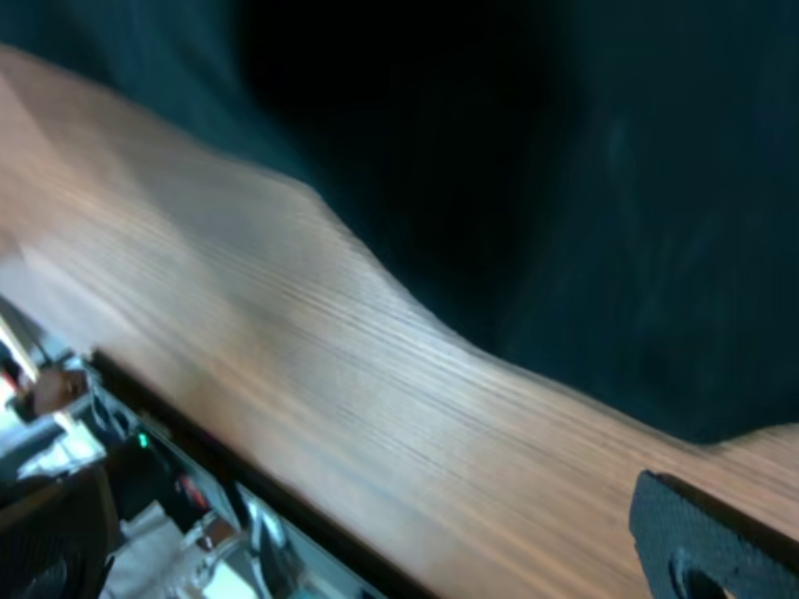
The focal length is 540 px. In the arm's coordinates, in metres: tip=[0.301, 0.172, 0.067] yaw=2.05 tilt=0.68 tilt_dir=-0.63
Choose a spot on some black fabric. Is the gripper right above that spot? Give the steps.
Black fabric: at (605, 198)
Where the gripper would land: (560, 274)
Error right in the picture ≈ 0.005 m
Error up in the picture ≈ 0.025 m
Picture right, in the arm's axes = (cos(yaw), sin(yaw)) = (cos(2.05), sin(2.05)) = (-0.461, 0.887)
Picture up, in the arm's axes = (-sin(yaw), cos(yaw)) = (-0.887, -0.461)
Move = error right · picture right + error up · picture up = 0.005 · (-0.461, 0.887) + 0.025 · (-0.887, -0.461) = (-0.024, -0.007) m
New position = tip + move = (0.301, 0.172) + (-0.024, -0.007) = (0.277, 0.165) m
Length of the move = √((-0.024)² + (-0.007)²) = 0.025 m
Lined up (within 0.02 m)? 0.025 ≥ 0.02, so no
